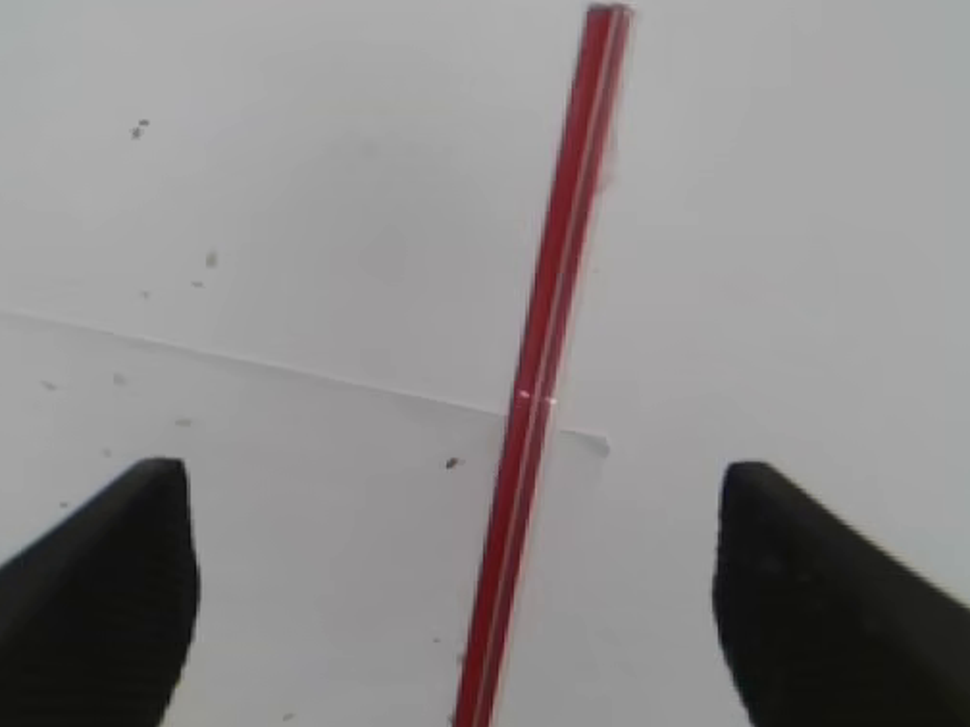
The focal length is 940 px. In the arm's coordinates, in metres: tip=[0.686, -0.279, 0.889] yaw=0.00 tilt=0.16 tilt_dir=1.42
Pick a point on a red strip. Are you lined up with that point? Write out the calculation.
Red strip: at (595, 83)
Spot straight below the gripper: (442, 303)
Gap right in the image ≈ 0.036 m
Gap up in the image ≈ 0.054 m
Image right, in the arm's axes = (cos(yaw), sin(yaw)) = (cos(0.00), sin(0.00)) = (1.000, 0.000)
Image up, in the arm's axes = (-sin(yaw), cos(yaw)) = (0.000, 1.000)
Move = gap right × image right + gap up × image up = 0.036 × (1.000, 0.000) + 0.054 × (0.000, 1.000) = (0.036, 0.054) m
New position = tip + move = (0.686, -0.279) + (0.036, 0.054) = (0.722, -0.225) m
Length of the move = √(0.036² + 0.054²) = 0.065 m
Lined up (within 0.02 m)? 0.065 ≥ 0.02, so no
